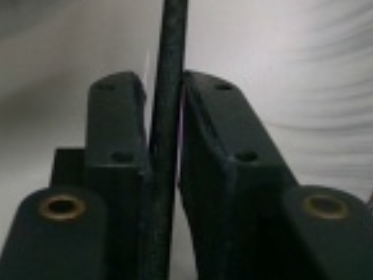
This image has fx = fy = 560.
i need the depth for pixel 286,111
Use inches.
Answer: 5.3 in, roughly.
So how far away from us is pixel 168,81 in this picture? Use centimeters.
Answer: I'd estimate 9.3 cm.
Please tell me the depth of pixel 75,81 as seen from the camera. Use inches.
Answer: Approximately 5.3 in.
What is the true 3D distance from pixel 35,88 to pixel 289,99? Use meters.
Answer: They're about 0.061 m apart.
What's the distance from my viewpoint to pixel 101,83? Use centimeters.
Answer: The depth is 9.4 cm.
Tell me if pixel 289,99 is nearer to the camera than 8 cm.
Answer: No.
